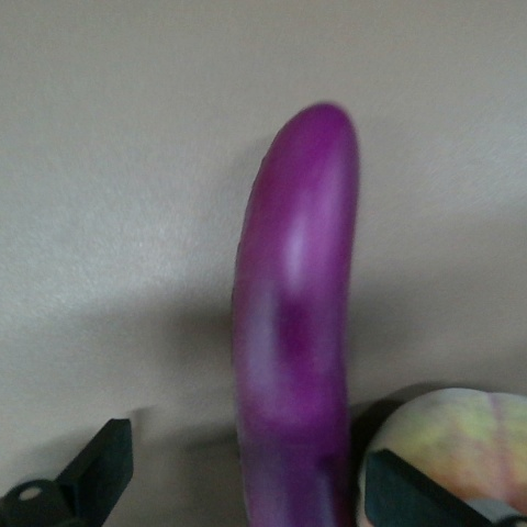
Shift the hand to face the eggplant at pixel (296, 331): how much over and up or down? 1.4 cm right, then 4.5 cm up
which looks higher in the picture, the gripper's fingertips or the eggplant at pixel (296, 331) the eggplant at pixel (296, 331)
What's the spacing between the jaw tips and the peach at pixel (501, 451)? 8.5 cm
